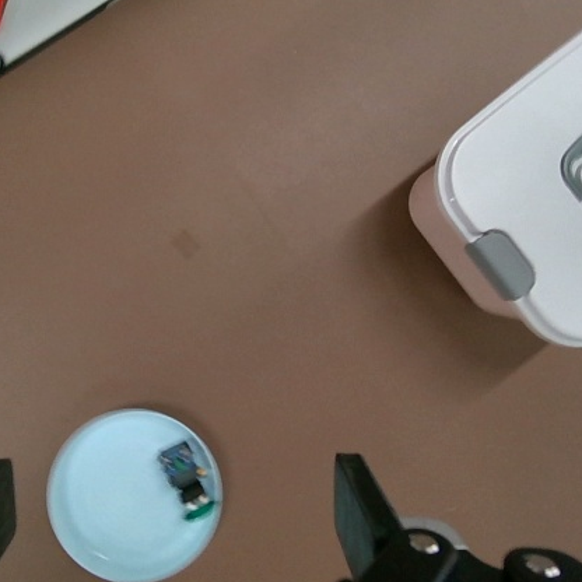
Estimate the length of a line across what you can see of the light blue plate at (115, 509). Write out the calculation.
Actual span ≈ 18.7 cm
Edges: (56, 458), (211, 535)
Span in pixels = √((211 - 56)² + (535 - 458)²) = 173 px
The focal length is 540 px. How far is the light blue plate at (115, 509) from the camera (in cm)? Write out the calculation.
Depth = focal length × actual span / span in pixels = 540 × 18.7 / 173 = 58.4 cm
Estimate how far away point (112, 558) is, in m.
0.589
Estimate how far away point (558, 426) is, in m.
0.630
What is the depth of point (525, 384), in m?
0.631
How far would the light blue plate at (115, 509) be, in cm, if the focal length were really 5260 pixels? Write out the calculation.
Depth = focal length × actual span / span in pixels = 5260 × 18.7 / 173 = 568.6 cm
